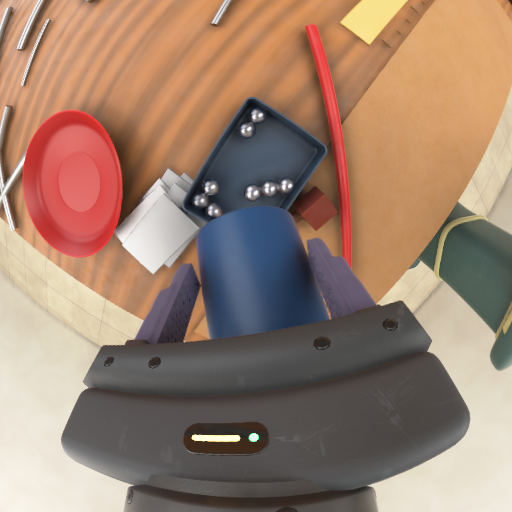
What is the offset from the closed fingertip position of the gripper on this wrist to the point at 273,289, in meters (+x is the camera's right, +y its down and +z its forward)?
(0.013, 0.013, -0.028)

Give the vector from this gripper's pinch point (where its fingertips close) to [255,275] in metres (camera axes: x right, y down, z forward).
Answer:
(0.003, 0.006, -0.025)

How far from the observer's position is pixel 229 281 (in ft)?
0.43

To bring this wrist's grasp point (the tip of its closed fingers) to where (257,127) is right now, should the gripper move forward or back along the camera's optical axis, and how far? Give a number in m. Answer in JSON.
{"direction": "forward", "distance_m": 0.134}

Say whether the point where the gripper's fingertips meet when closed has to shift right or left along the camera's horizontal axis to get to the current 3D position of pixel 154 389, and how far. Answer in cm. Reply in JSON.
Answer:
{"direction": "left", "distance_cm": 2.5}

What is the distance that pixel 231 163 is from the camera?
0.31 m

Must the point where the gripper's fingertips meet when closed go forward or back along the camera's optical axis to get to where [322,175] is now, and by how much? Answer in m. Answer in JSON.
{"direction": "forward", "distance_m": 0.167}

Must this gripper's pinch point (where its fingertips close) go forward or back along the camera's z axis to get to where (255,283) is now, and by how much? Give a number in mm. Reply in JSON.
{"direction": "back", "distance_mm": 27}

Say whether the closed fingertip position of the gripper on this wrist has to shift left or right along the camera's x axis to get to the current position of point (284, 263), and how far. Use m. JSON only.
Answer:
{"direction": "right", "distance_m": 0.020}

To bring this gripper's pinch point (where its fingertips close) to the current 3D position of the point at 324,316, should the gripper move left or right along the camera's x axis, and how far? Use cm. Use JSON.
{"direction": "right", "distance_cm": 4.7}

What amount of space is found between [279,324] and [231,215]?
7.3 centimetres

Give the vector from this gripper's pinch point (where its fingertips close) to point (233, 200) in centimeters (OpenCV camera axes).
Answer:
(-3.0, -8.8, 17.7)

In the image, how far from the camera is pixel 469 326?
3.110 ft

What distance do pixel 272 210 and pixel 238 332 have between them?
0.264 ft

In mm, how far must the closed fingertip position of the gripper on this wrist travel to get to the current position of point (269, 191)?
178

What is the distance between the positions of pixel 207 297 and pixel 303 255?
0.225ft

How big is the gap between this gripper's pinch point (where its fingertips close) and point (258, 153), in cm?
21.5

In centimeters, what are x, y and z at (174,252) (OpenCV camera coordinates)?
(-13.6, -0.6, 36.1)

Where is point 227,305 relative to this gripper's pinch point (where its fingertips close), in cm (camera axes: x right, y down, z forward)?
(-1.3, 2.3, -2.5)

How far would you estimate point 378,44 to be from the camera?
0.702ft
